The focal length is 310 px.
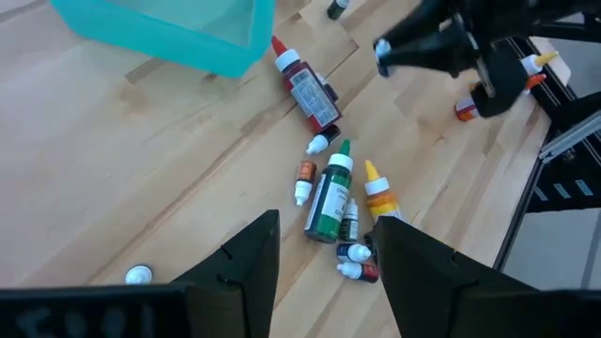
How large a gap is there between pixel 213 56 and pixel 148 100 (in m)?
0.076

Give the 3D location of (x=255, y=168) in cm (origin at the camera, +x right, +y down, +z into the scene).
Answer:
(-5.0, -0.4, 32.4)

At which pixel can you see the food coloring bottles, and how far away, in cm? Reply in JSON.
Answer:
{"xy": [329, 201], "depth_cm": 31.5}

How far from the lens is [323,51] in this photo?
396 mm

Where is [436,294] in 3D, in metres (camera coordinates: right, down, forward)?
(0.030, 0.028, 0.069)

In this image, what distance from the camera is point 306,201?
0.340m

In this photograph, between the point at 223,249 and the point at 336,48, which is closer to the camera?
the point at 223,249

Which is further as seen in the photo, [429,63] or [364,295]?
[364,295]

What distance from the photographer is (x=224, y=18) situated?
13.63 inches

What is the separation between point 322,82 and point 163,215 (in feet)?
0.752

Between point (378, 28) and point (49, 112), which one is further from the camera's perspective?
point (378, 28)

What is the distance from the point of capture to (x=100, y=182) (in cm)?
26.3

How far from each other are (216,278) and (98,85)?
294 mm

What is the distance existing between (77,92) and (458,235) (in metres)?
0.479

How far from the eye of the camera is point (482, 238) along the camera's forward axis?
1.467ft

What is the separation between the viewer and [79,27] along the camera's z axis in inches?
10.48

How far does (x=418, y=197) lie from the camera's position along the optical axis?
41.1cm

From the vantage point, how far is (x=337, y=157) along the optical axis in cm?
33.9
